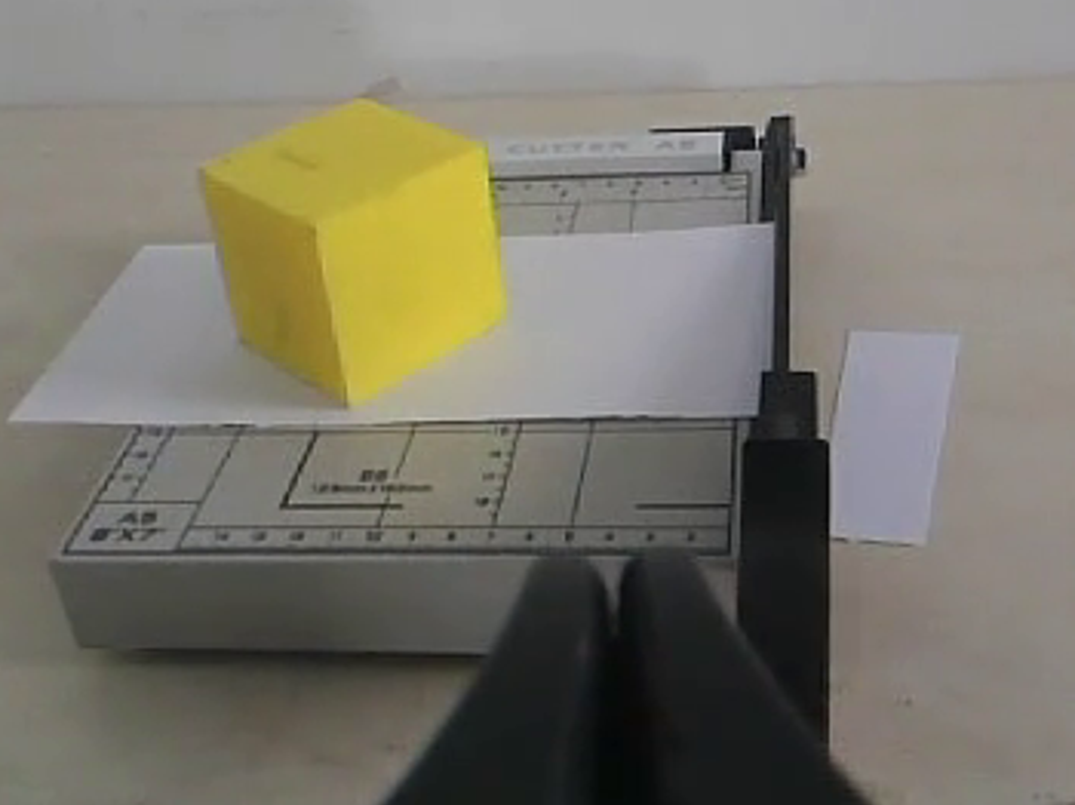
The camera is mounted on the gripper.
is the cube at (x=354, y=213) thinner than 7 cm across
No
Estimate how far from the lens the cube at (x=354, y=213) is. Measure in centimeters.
40.9 cm
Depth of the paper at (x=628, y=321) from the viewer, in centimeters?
45.9 cm
